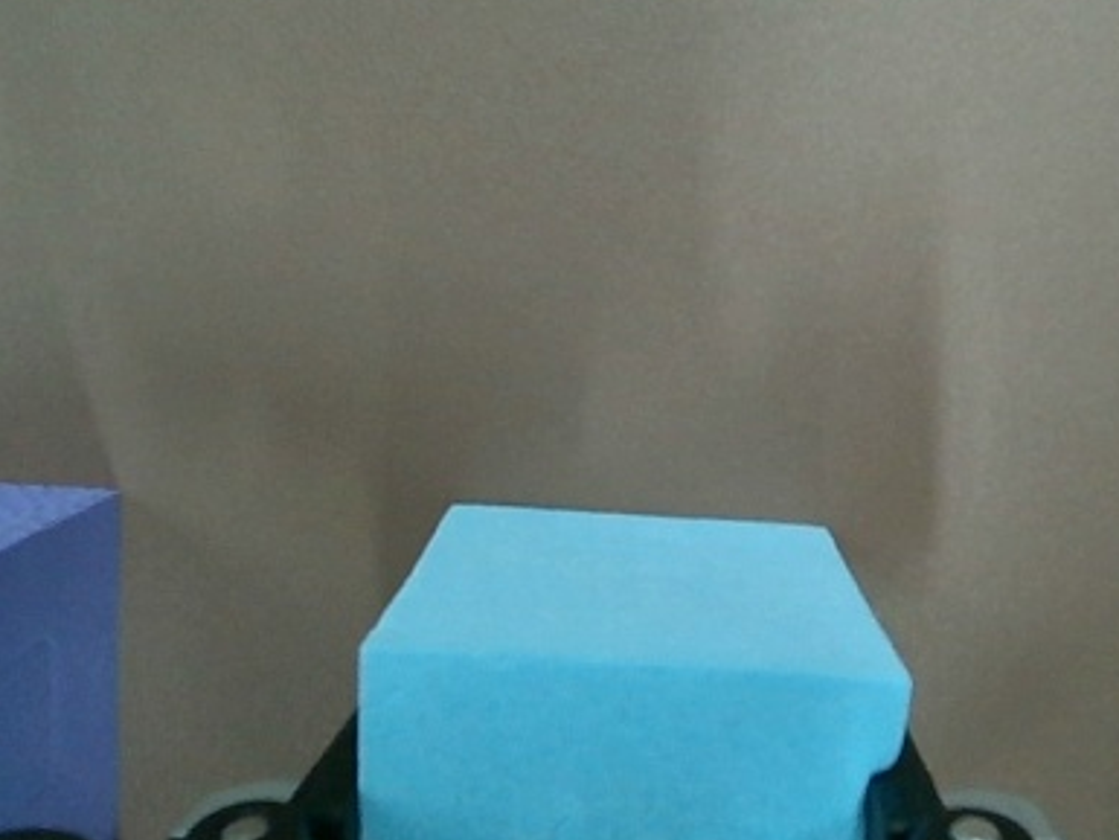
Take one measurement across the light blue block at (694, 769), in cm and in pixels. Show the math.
Real span ~ 5.4 cm
Edges: (362, 764), (874, 773)
Span in the image = sqrt((874 - 362)**2 + (773 - 764)**2) = 512 px
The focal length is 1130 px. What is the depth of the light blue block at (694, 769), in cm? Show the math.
Distance = focal length * real span / span in the image = 1130 * 5.4 / 512 = 11.9 cm
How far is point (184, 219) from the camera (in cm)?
17.1
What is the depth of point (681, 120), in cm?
17.3
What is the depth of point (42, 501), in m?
0.168
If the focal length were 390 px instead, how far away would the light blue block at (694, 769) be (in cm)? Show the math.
Distance = focal length * real span / span in the image = 390 * 5.4 / 512 = 4.1 cm
